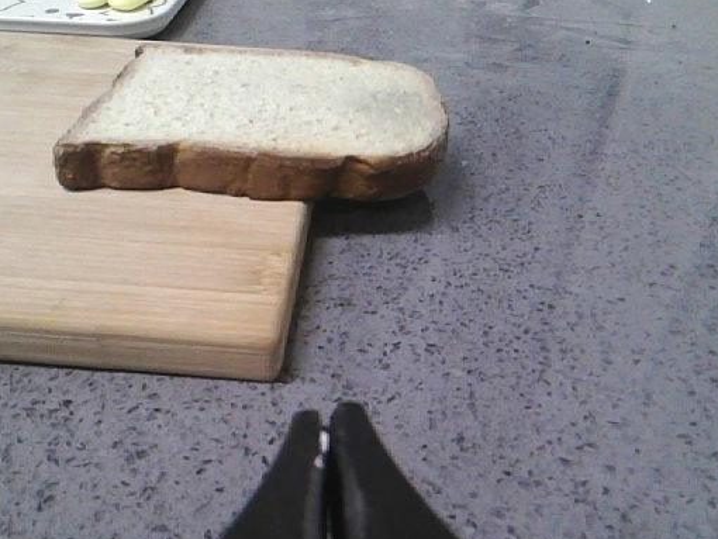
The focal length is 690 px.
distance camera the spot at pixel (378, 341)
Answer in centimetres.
Somewhere near 21.2 cm.
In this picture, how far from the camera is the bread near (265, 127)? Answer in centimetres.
The bread near (265, 127) sits about 25.7 cm away.
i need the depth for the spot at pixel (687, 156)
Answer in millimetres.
The depth is 333 mm.
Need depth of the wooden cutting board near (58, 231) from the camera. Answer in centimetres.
Looks like 22.1 cm.
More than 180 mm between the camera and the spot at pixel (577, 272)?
Yes
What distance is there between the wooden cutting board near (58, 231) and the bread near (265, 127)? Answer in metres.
About 0.083 m apart.
